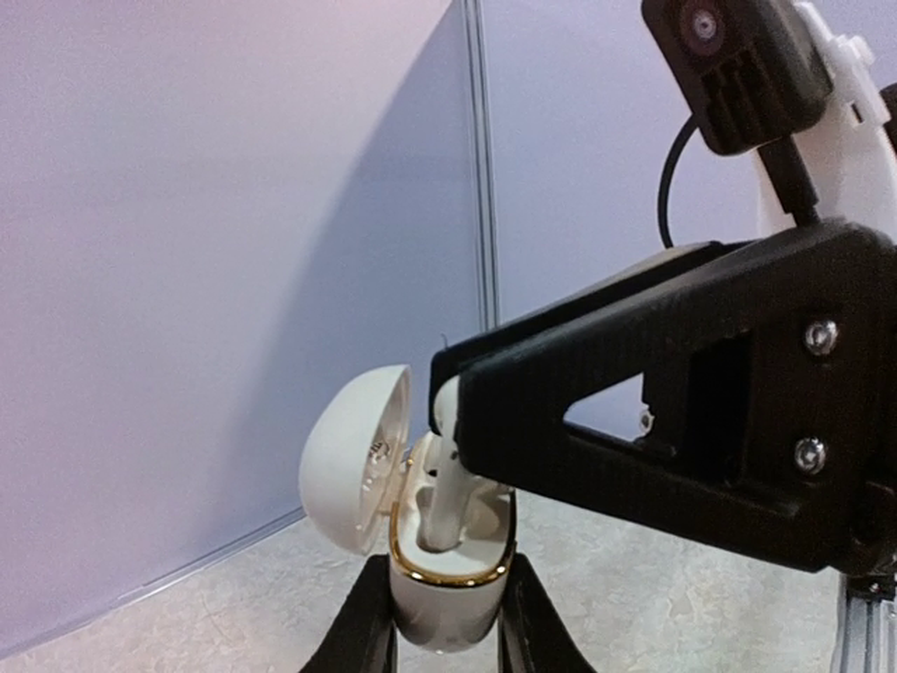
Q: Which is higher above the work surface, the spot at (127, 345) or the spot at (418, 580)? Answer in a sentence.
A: The spot at (418, 580) is higher.
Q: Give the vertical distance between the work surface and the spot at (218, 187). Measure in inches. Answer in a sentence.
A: Its height is 18.9 inches.
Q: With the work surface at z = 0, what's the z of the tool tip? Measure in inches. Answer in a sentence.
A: The drop is 13.9 inches.
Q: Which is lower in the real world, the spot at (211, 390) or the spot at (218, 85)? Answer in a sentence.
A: It's the spot at (211, 390).
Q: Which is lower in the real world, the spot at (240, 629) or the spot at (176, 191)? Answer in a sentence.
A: The spot at (240, 629) is lower.
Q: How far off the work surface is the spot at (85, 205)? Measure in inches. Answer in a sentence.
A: Its height is 18.9 inches.
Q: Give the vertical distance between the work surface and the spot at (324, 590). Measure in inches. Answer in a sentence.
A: Its height is 0.0 inches.
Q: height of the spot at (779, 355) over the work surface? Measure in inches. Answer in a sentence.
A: It's 15.9 inches up.
